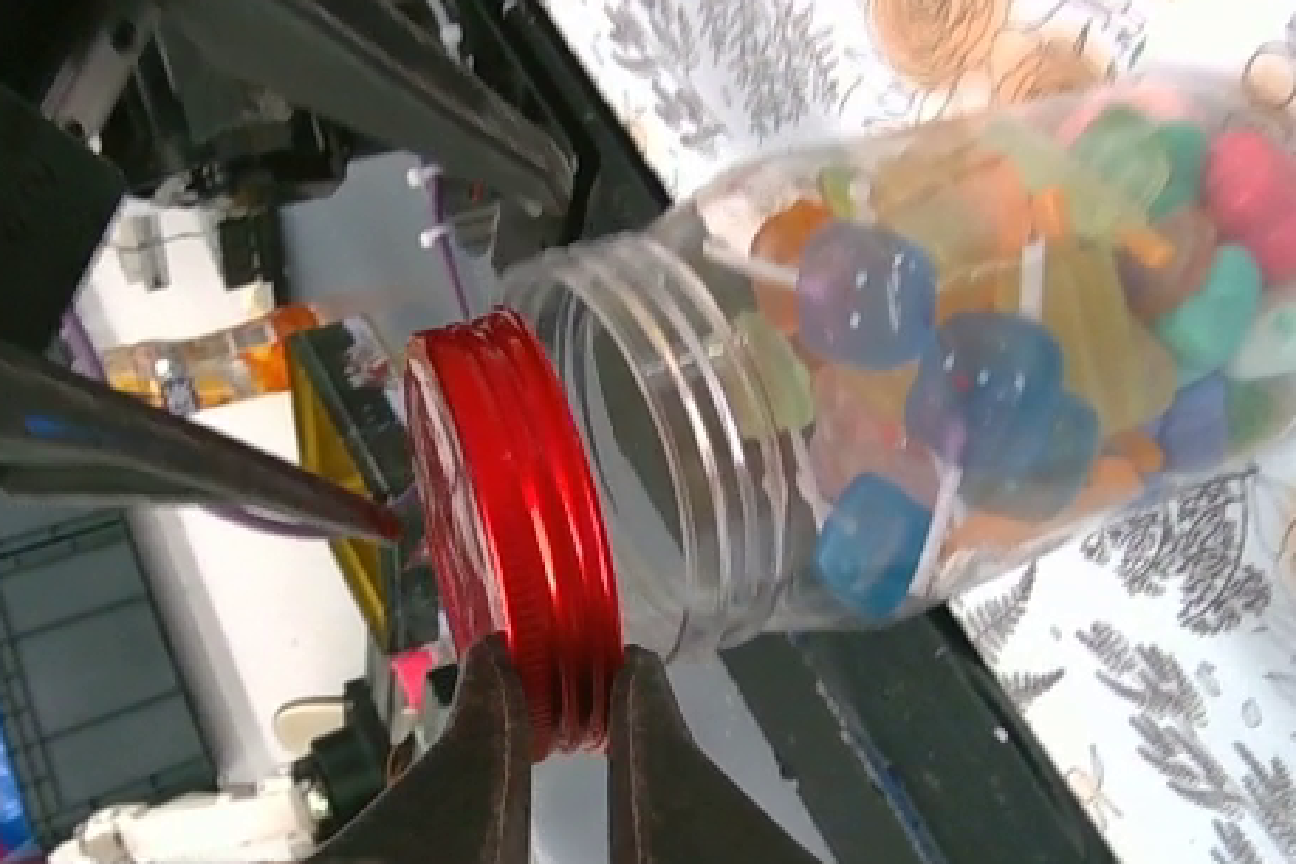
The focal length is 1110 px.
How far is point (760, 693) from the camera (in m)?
0.41
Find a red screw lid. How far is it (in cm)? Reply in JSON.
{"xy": [518, 537], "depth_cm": 12.9}
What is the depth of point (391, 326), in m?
0.70
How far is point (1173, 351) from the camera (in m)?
0.16
